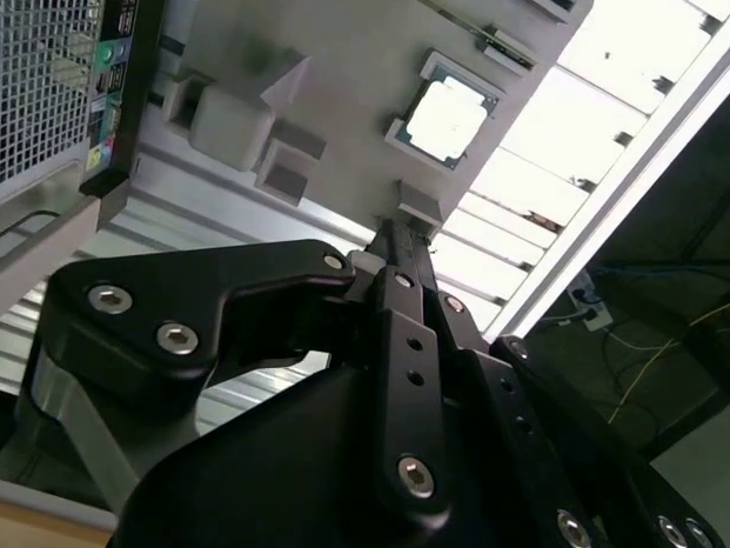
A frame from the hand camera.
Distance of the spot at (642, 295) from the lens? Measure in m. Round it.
1.32 m
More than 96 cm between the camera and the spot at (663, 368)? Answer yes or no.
Yes
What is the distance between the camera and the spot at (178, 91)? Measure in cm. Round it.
29 cm
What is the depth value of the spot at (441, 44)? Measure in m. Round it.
0.30 m
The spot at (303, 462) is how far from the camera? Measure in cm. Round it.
7 cm
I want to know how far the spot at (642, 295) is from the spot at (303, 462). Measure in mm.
1488 mm
